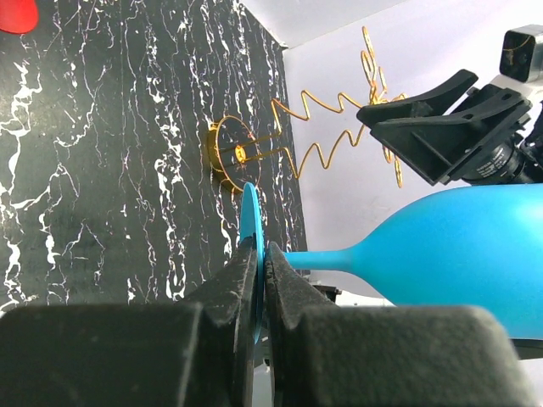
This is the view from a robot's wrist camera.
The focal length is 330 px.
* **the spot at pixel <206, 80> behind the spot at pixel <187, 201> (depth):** 11 cm.
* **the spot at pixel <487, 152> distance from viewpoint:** 30 cm.
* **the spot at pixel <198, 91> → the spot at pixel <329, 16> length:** 58 cm.
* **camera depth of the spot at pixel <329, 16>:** 96 cm.
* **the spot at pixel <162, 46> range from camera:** 55 cm.
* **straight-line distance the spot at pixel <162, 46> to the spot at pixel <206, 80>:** 11 cm.
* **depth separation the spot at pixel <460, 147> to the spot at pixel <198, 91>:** 32 cm.
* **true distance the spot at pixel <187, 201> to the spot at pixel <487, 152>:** 40 cm.
